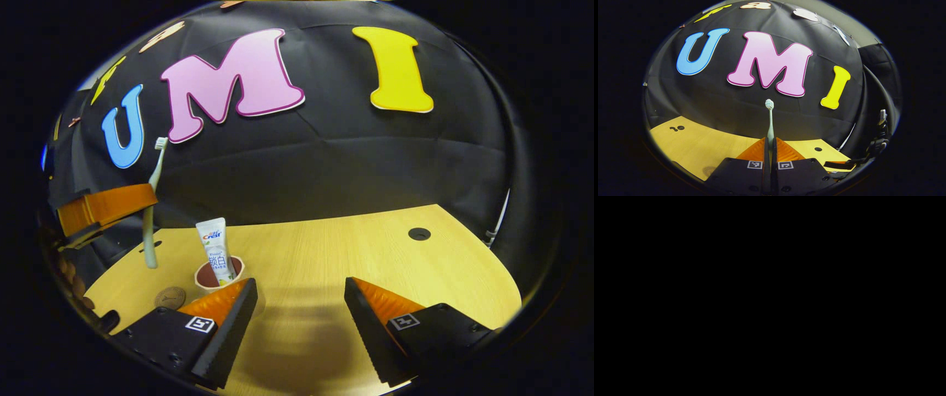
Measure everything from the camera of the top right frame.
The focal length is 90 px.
Estimate how far point 783,55 lies from point 845,113 in the physical scene. I need it in inches. 25.3
Estimate how far point 800,120 lies from point 733,68 in the physical scene. I need it in inches. 17.4
Estimate how far point 720,52 lies from point 769,107 in the physical scene. I need it in inches. 14.2
Depth estimate for point 826,69, please. I need it in inches. 15.5
Point 733,68 — depth (inches)? 12.8
Find the depth of point 720,52. I need it in inches. 11.3
What is the depth value of point 783,55 (inches)? 13.6
